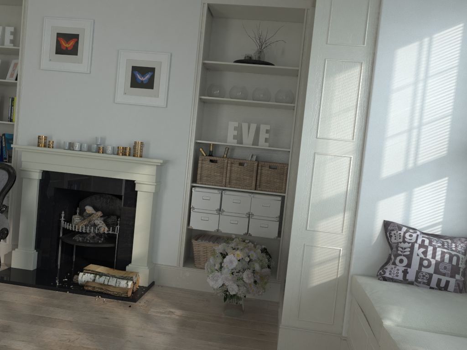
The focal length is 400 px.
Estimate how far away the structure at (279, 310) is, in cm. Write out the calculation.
Edge pixels: (279, 302), (279, 319)
Physical size ≈ 13.7 cm
Apparent size = 319 - 302 = 17 px
Depth = focal length × physical size / apparent size = 400 × 13.7 / 17 = 322.4 cm
